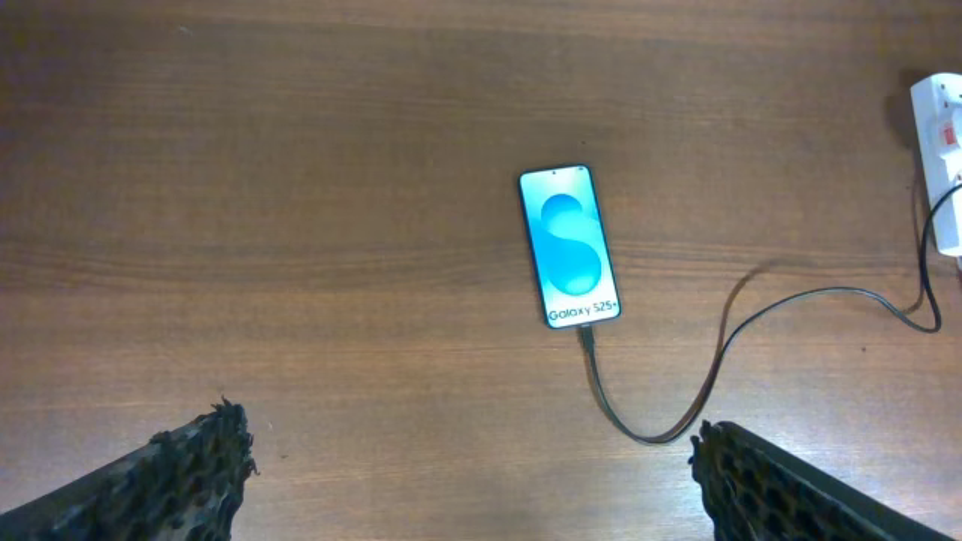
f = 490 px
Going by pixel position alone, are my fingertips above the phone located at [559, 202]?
No.
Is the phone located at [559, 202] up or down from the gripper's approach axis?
Down.
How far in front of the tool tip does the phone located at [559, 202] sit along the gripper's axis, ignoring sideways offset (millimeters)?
Around 401 millimeters.
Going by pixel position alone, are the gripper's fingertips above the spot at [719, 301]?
No.
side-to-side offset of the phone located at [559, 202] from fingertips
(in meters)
Right by 0.078 meters.
